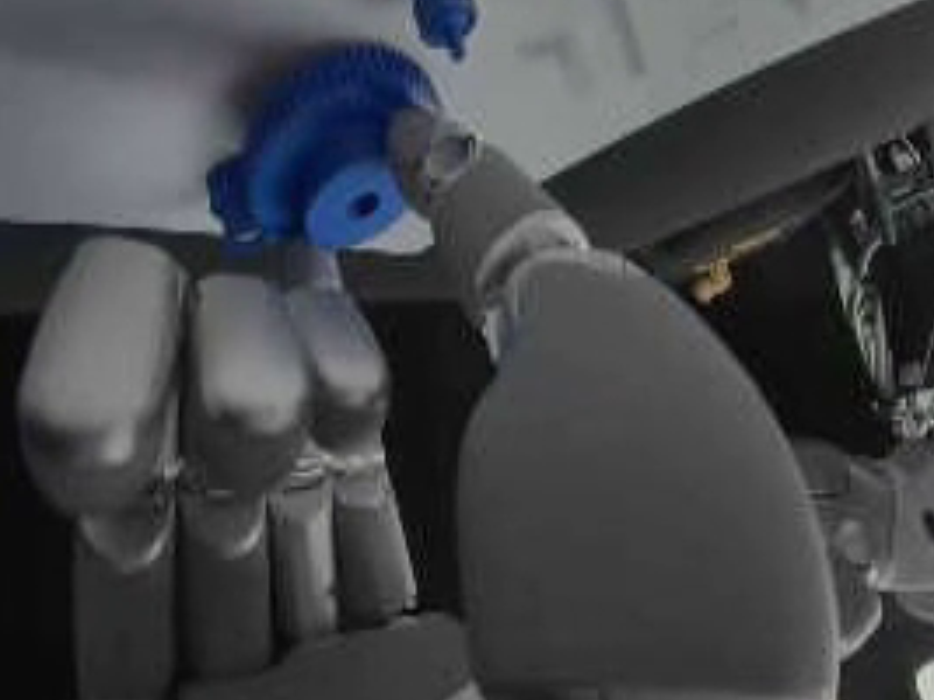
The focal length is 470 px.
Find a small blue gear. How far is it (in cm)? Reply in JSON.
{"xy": [309, 166], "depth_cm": 11.7}
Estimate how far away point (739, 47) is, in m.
0.15
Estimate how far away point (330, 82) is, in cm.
10.6
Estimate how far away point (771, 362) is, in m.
2.11
